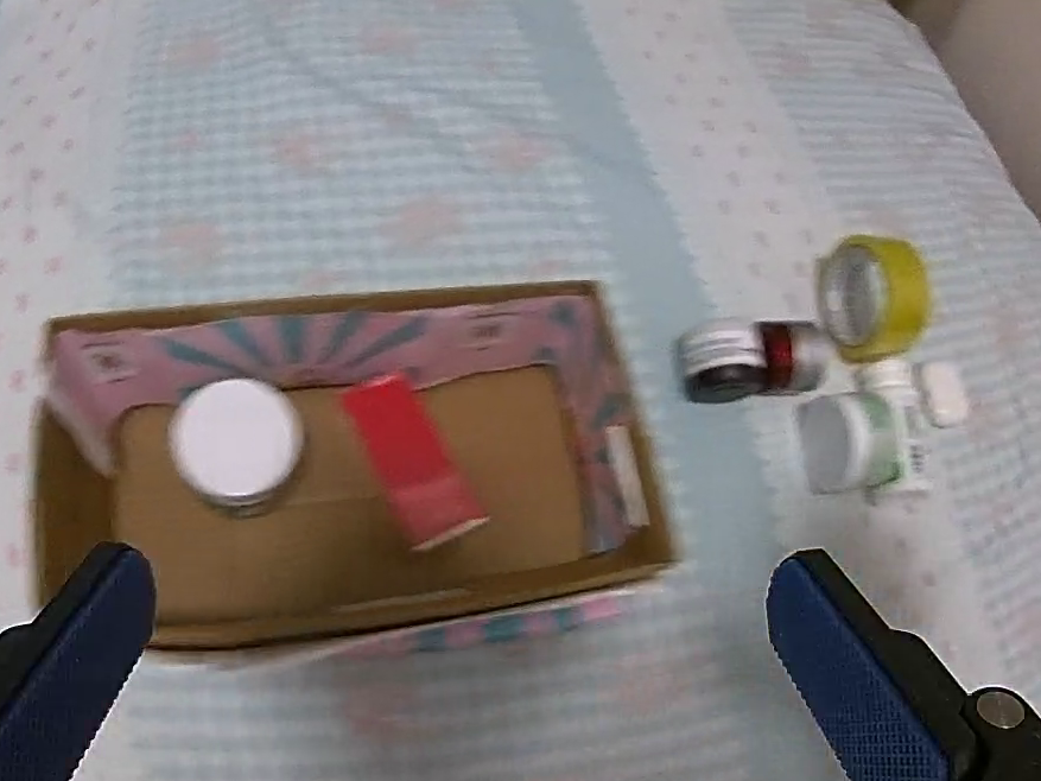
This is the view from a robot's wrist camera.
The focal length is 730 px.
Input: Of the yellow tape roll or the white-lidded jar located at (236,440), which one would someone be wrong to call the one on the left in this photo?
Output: The yellow tape roll.
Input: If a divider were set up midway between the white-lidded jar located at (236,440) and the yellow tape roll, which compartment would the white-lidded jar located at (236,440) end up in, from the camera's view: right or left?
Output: Left.
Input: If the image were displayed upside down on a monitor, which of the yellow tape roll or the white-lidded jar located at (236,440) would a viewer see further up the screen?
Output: The white-lidded jar.
